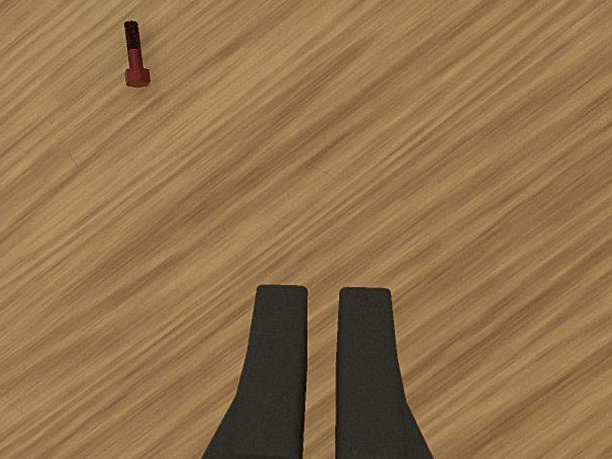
Question: The bolt at (134, 57) is less than 100 millimeters from camera, true?
Answer: nope

Question: From the bolt at (134, 57), how far is the point at (25, 116)?
Answer: 57 millimeters

Question: Distance of the point at (355, 285) from the lens?
Answer: 246 millimeters

